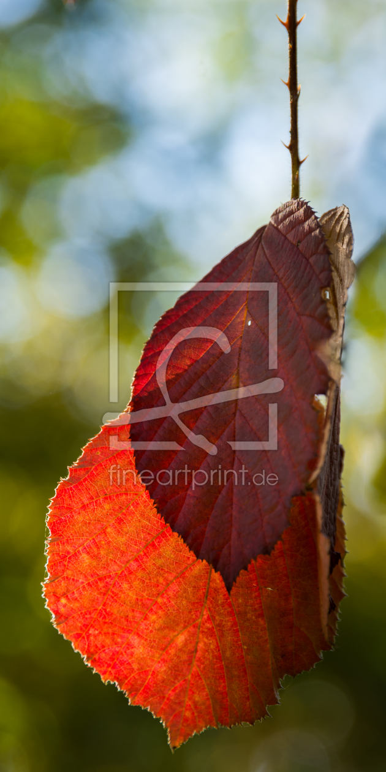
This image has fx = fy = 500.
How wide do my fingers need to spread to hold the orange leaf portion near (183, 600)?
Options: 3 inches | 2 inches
2 inches

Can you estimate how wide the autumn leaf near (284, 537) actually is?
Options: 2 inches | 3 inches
2 inches

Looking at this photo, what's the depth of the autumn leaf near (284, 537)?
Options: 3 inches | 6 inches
3 inches

